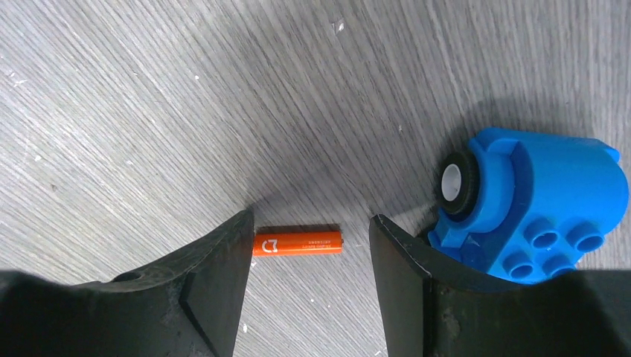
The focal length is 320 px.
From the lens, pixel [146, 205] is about 14.6 cm away.
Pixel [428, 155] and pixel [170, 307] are 11.0 cm apart.
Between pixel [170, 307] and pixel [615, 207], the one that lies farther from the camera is pixel [615, 207].
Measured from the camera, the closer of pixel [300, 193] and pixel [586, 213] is pixel [586, 213].
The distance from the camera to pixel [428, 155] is 13.5 cm.
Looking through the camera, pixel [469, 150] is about 12.2 cm away.
